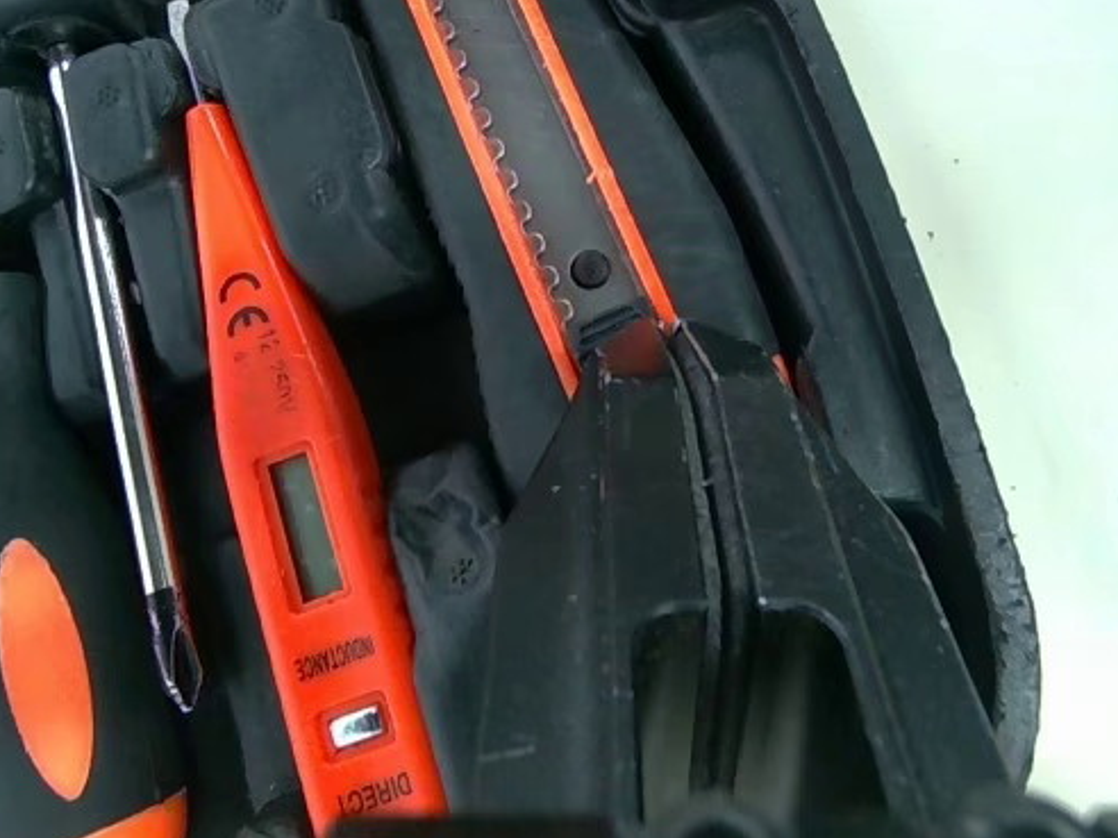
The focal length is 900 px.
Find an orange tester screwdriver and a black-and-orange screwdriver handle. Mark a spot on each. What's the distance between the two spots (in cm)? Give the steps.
Orange tester screwdriver: pixel (303, 473), depth ≈ 11.1 cm
Black-and-orange screwdriver handle: pixel (64, 752), depth ≈ 10.5 cm
Difference in the image plane ≈ 4.2 cm
Depth difference = 11.1 − 10.5 = 0.6 cm
Straight-line distance = √(difference in the image plane² + depth difference²) = √(4.2² + 0.6²) = 4.2 cm
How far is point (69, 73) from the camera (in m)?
0.125
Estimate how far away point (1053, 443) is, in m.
0.118
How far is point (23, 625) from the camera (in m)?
0.108
